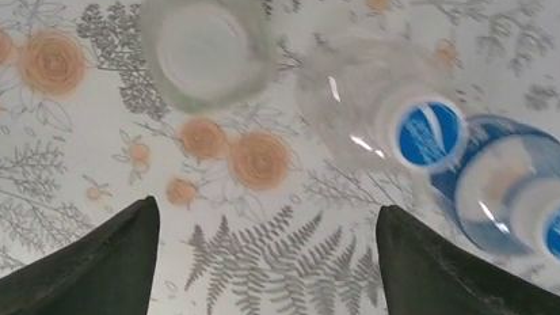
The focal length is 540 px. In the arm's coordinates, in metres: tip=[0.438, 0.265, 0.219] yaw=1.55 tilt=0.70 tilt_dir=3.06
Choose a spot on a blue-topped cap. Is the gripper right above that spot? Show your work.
Blue-topped cap: pixel (429, 132)
Where the gripper would land: (256, 117)
Offset right in the picture ≈ 0.061 m
Offset up in the picture ≈ 0.015 m, ignoring height (the point only appears below the landing spot because of the viewpoint)
Picture right, in the arm's axes = (cos(yaw), sin(yaw)) = (cos(1.55), sin(1.55)) = (0.021, 1.000)
Picture up, in the arm's axes = (-sin(yaw), cos(yaw)) = (-1.000, 0.021)
Move = offset right × picture right + offset up × picture up = 0.061 × (0.021, 1.000) + 0.015 × (-1.000, 0.021) = (-0.014, 0.061) m
New position = tip + move = (0.438, 0.265) + (-0.014, 0.061) = (0.424, 0.326) m
Length of the move = √((-0.014)² + 0.061²) = 0.063 m
Lined up (within 0.02 m)? 0.063 ≥ 0.02, so no
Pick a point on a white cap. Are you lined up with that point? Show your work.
White cap: pixel (201, 48)
Where the gripper would land: (256, 117)
Offset right in the picture ≈ -0.035 m
Offset up in the picture ≈ 0.045 m
Picture right, in the arm's axes = (cos(yaw), sin(yaw)) = (cos(1.55), sin(1.55)) = (0.021, 1.000)
Picture up, in the arm's axes = (-sin(yaw), cos(yaw)) = (-1.000, 0.021)
Move = offset right × picture right + offset up × picture up = -0.035 × (0.021, 1.000) + 0.045 × (-1.000, 0.021) = (-0.046, -0.034) m
New position = tip + move = (0.438, 0.265) + (-0.046, -0.034) = (0.392, 0.231) m
Length of the move = √((-0.046)² + (-0.034)²) = 0.057 m
Lined up (within 0.02 m)? 0.057 ≥ 0.02, so no
